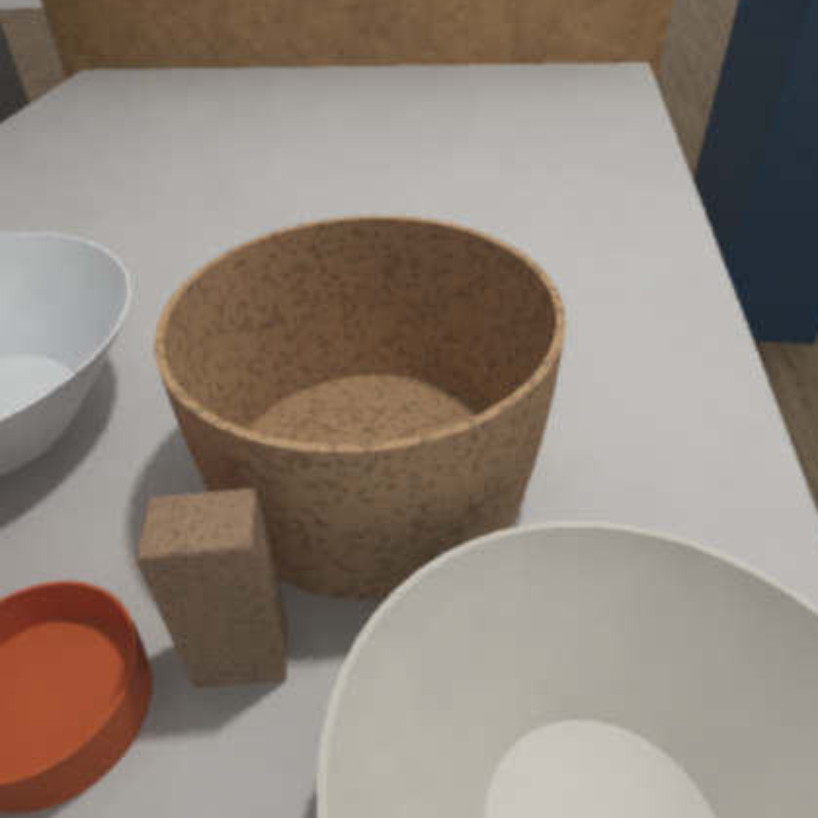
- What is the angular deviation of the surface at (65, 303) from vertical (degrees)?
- 37 degrees
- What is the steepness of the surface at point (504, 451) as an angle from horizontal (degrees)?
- 87 degrees
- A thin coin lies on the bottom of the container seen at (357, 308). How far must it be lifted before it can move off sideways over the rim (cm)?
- 8 centimeters
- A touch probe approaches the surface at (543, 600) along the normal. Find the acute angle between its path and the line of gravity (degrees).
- 48 degrees
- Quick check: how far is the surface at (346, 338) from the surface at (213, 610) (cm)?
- 16 centimeters
